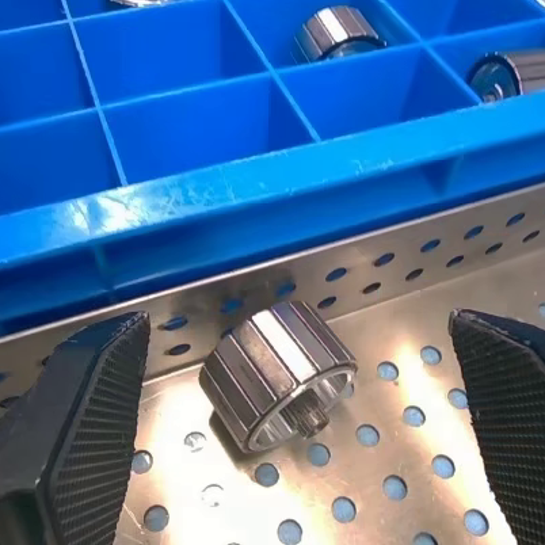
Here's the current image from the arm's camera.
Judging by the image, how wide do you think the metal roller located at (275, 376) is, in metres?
0.036
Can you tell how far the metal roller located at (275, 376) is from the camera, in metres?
0.130
